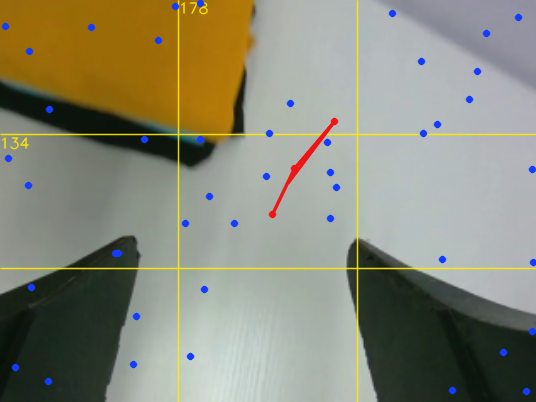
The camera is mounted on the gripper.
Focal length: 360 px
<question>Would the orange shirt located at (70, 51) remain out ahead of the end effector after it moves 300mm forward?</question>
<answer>No</answer>
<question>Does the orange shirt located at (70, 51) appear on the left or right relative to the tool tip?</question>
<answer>Left</answer>
